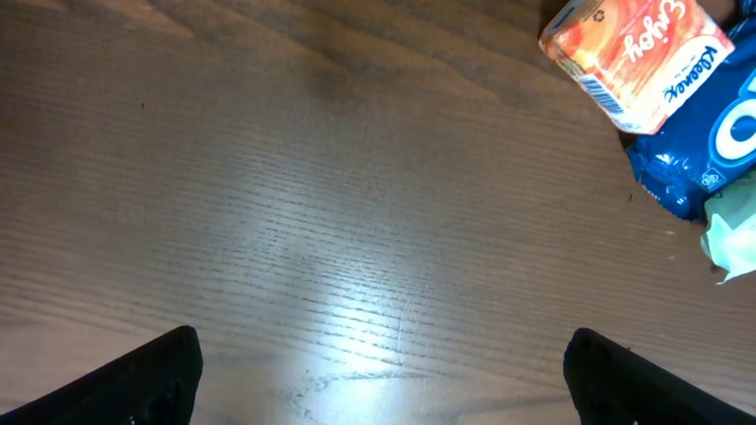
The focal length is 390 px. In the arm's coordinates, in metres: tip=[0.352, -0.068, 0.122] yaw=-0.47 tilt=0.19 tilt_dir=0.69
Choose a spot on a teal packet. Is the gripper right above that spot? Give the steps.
Teal packet: at (728, 241)
Where the gripper would land: (362, 207)
Offset right in the image ≈ 0.190 m
Offset up in the image ≈ -0.010 m
Image right, in the arm's axes = (cos(yaw), sin(yaw)) = (cos(-0.47), sin(-0.47)) = (0.892, -0.453)
Image up, in the arm's axes = (-sin(yaw), cos(yaw)) = (0.453, 0.892)
Move = offset right × image right + offset up × image up = 0.190 × (0.892, -0.453) + (-0.010) × (0.453, 0.892) = (0.165, -0.095) m
Target = tip + move = (0.352, -0.068) + (0.165, -0.095) = (0.517, -0.163) m
Distance to move = √(0.165² + (-0.095)²) = 0.190 m
Lined up (within 0.02 m)? 0.190 ≥ 0.02, so no
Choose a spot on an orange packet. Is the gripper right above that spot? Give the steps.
Orange packet: at (639, 48)
Where the gripper would land: (362, 207)
Offset right in the image ≈ 0.125 m
Offset up in the image ≈ 0.083 m
Image right, in the arm's axes = (cos(yaw), sin(yaw)) = (cos(-0.47), sin(-0.47)) = (0.892, -0.453)
Image up, in the arm's axes = (-sin(yaw), cos(yaw)) = (0.453, 0.892)
Move = offset right × image right + offset up × image up = 0.125 × (0.892, -0.453) + 0.083 × (0.453, 0.892) = (0.149, 0.017) m
Target = tip + move = (0.352, -0.068) + (0.149, 0.017) = (0.501, -0.051) m
Distance to move = √(0.149² + 0.017²) = 0.150 m
Lined up (within 0.02 m)? 0.150 ≥ 0.02, so no
